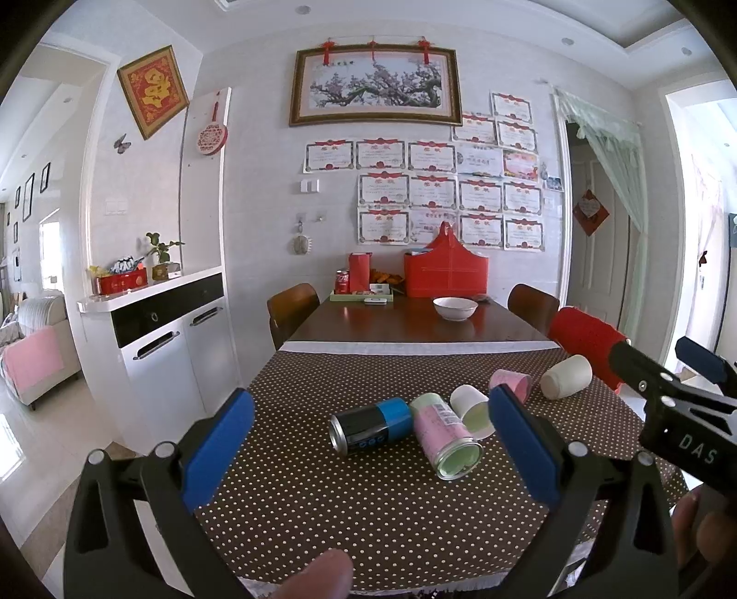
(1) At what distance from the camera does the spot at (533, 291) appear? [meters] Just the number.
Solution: 1.21
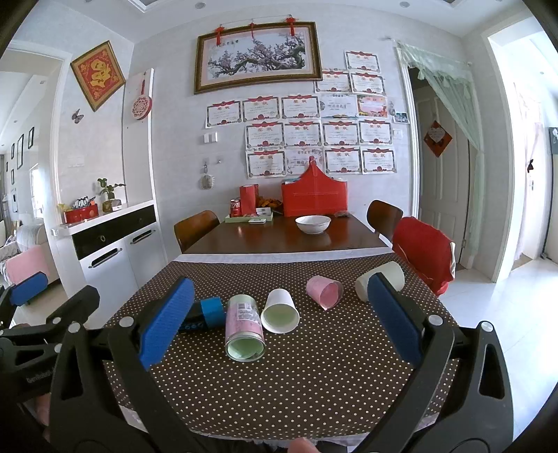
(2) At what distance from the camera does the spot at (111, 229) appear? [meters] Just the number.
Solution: 1.08
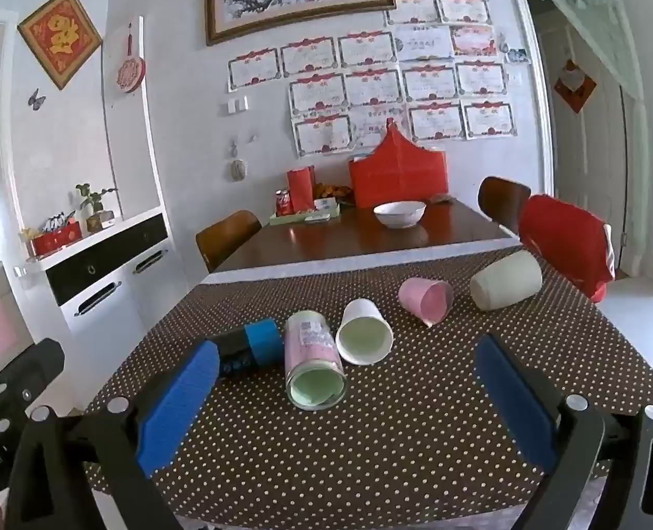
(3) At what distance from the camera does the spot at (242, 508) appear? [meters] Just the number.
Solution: 0.23
